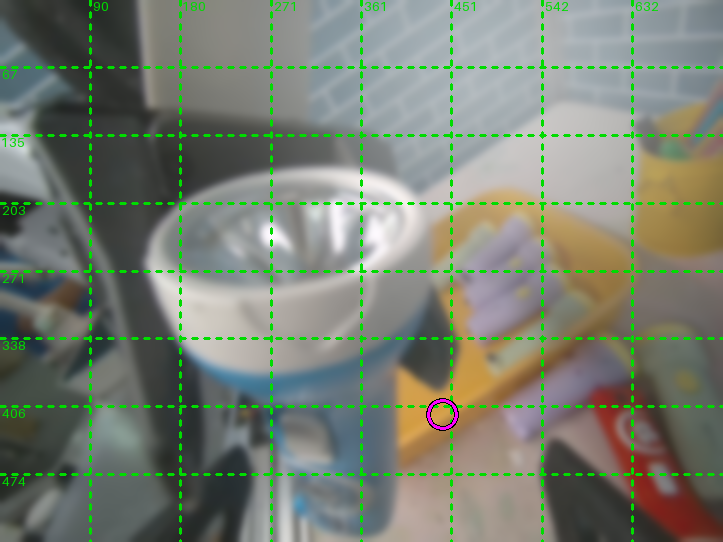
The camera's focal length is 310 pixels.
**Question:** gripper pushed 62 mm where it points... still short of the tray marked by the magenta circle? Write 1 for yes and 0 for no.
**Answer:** 1

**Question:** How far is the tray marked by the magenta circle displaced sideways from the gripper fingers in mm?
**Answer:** right by 48 mm

